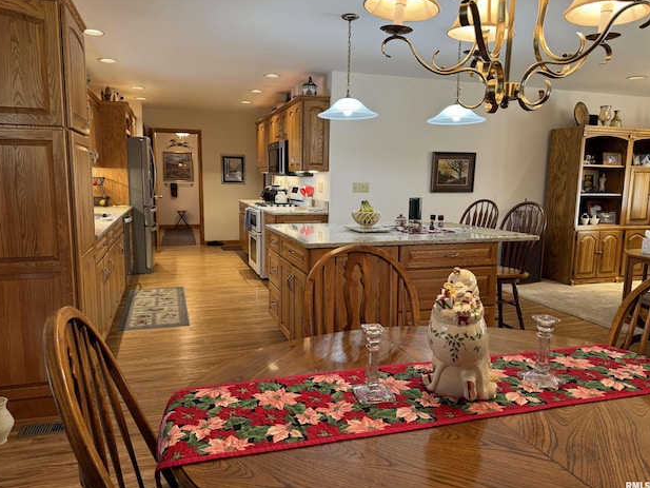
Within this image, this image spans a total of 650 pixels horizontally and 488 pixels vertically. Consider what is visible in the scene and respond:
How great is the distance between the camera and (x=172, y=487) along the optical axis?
1034 millimetres

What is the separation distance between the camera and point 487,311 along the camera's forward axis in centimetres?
341

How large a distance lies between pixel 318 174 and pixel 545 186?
2.94 m

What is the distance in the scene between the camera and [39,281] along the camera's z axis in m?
2.28

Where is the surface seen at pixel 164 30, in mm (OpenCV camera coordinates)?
(-1254, -1675, 3518)

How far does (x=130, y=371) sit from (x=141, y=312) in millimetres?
1325

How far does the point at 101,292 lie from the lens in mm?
3090

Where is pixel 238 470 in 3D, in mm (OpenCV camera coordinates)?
(-151, 395, 791)

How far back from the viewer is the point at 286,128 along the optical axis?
5564 mm

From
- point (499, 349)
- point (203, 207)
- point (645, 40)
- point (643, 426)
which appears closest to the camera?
point (643, 426)

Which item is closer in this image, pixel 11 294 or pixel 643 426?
pixel 643 426

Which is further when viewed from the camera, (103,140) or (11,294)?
(103,140)

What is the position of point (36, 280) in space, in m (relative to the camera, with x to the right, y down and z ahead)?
(-1.46, 0.19, 2.28)

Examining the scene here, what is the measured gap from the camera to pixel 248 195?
8430mm

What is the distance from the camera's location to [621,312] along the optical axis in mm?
1513

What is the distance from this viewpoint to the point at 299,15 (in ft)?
10.4

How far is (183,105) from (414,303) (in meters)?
6.74

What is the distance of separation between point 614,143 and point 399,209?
3029mm

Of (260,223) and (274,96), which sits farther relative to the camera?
(274,96)

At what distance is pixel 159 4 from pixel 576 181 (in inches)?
192

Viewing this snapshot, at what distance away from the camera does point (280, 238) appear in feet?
11.1

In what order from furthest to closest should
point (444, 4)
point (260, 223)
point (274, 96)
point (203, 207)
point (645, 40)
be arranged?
point (203, 207)
point (274, 96)
point (260, 223)
point (645, 40)
point (444, 4)

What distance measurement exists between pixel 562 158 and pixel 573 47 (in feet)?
6.34
